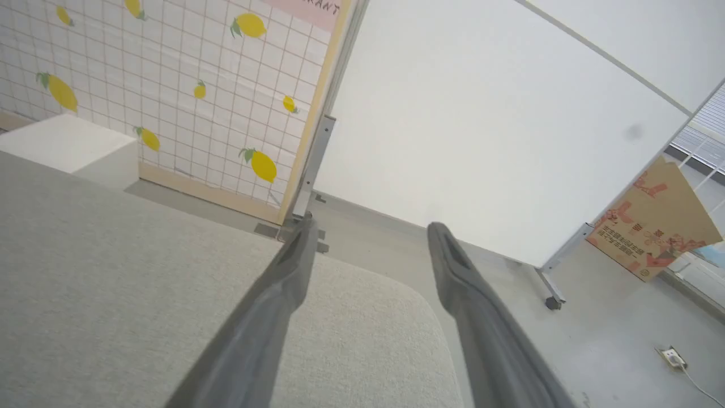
From the viewpoint of this shot, is the cardboard box located at (651, 226) under 900 millimeters away? True or false?
false
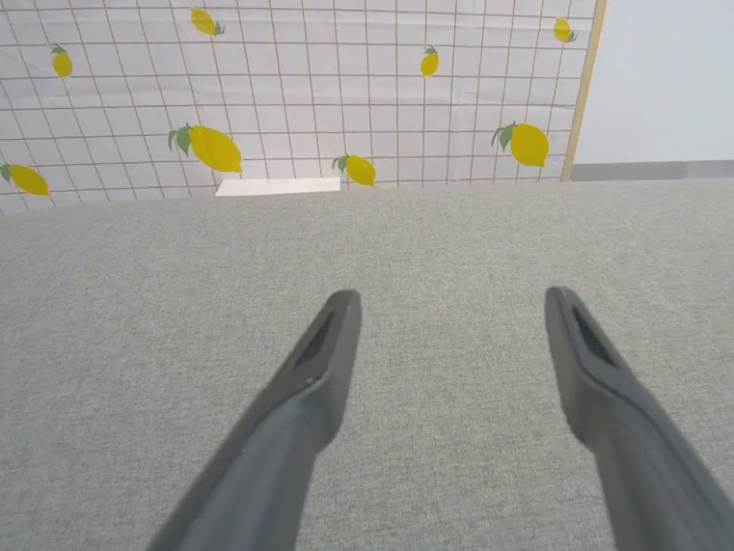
From the viewpoint of this shot, is the lemon-print screen located at (203, 67) under 330 millimeters away? True or false?
false
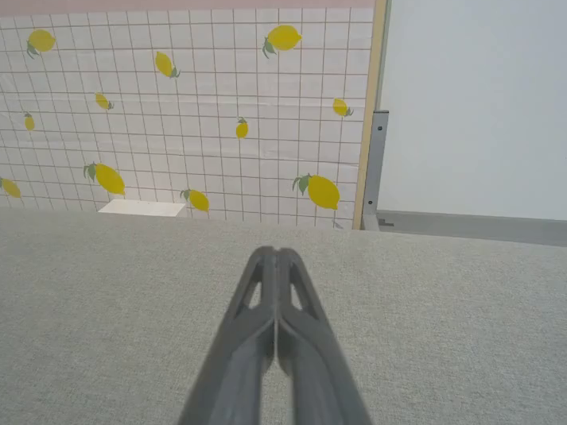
From the viewpoint of this shot, is the plain white wall located at (548, 81) under 400 millimeters away? True or false?
false
